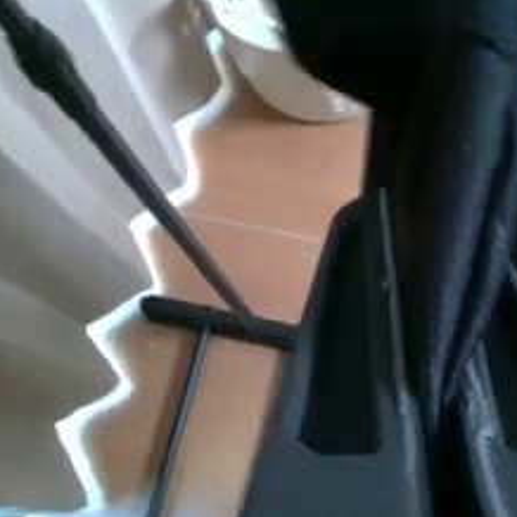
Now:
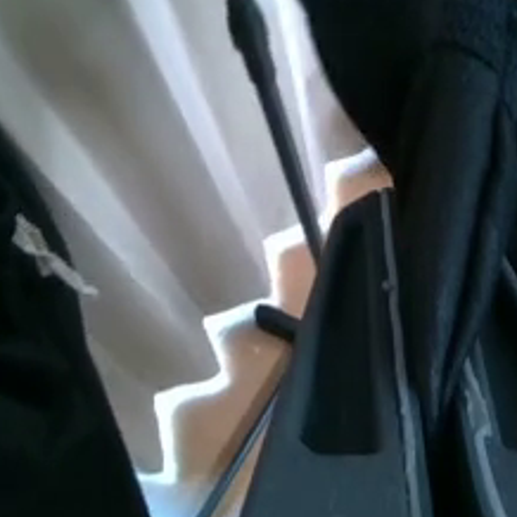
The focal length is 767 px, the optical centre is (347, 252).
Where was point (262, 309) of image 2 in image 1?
[147, 301]
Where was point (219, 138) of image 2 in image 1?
[45, 145]
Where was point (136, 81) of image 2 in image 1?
out of view
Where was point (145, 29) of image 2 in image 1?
out of view
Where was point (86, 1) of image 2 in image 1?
out of view
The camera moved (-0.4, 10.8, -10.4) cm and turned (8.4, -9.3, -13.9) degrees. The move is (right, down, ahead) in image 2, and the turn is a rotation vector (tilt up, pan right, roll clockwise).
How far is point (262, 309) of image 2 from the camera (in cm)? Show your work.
Match in image 1: (147, 301)
Lens distortion: small
Without the rotation = (147, 301) rotated by (-8.4, 9.3, 13.9) degrees = (253, 377)
Shift in y = 377 − 309 = 68 px
Pixels from centre = 377 − 252 = 125 px
Depth = (focal length × move down − pixels from centre × move ahead) / shift = (767 × 10.8 − 125 × (-10.4)) / 68 = (8283.6 − (-1300)) / 68 = 9583.6 / 68 = 140.9 cm
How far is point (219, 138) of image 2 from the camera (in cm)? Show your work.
Match in image 1: (45, 145)
Lens distortion: small
Without the rotation = (45, 145) rotated by (-8.4, 9.3, 13.9) degrees = (202, 209)
Shift in y = 209 − 138 = 71 px
Pixels from centre = 209 − 252 = -43 px
Depth = (focal length × move down − pixels from centre × move ahead) / shift = (767 × 10.8 − (-43) × (-10.4)) / 71 = (8283.6 − 447.2) / 71 = 7836.4 / 71 = 110.4 cm
